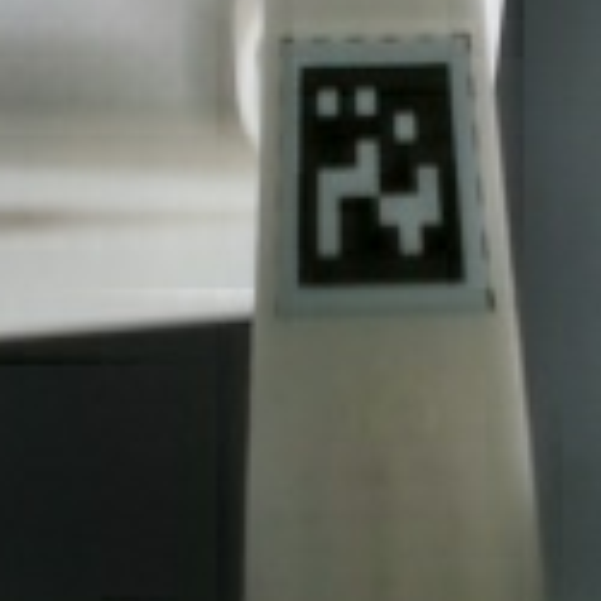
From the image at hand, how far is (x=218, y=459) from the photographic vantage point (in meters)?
0.292

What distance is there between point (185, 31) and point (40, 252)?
56 mm

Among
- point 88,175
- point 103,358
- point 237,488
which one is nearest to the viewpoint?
point 88,175

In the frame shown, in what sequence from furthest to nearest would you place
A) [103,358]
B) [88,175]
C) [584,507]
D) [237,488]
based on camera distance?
[584,507] → [237,488] → [103,358] → [88,175]

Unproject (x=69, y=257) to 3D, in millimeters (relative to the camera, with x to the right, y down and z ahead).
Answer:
(-67, -7, 224)

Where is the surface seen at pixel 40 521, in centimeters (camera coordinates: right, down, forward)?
(-9.6, 4.6, 29.0)

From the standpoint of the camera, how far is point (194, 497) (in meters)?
0.296

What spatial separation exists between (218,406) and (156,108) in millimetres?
72

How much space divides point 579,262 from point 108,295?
17.5 cm

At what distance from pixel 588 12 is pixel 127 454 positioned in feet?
0.614

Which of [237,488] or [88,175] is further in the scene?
[237,488]

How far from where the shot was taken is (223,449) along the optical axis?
0.291 meters

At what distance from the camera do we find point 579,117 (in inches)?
10.55

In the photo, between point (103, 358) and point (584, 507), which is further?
point (584, 507)

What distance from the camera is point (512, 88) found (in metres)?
0.261

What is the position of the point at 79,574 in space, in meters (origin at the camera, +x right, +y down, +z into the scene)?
(-0.086, 0.060, 0.301)

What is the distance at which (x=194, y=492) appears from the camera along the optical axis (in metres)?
0.295

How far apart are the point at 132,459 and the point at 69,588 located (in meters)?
0.044

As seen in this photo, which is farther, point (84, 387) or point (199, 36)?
point (84, 387)

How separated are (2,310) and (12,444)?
0.195 feet

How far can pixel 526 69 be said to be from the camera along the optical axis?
259 mm

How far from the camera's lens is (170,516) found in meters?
0.298

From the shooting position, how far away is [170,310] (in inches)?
9.07
